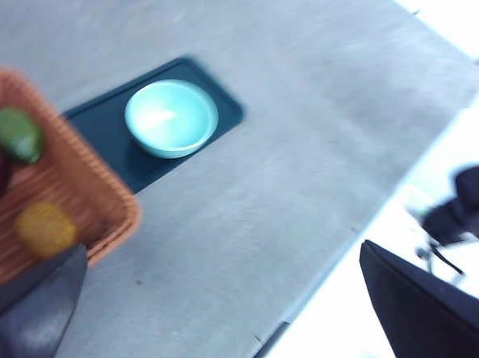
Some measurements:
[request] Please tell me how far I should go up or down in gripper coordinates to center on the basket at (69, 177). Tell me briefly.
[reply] It's 0.113 metres down in the gripper's frame.
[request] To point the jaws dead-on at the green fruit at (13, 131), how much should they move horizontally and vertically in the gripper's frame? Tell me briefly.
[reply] Move 0.254 metres left and 0.048 metres down.
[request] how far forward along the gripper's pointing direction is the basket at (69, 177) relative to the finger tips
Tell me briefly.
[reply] The basket: 0.335 metres.
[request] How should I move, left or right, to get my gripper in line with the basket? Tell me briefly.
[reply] The basket? left.
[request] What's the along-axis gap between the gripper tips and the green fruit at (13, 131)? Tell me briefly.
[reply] Estimated 0.324 metres.
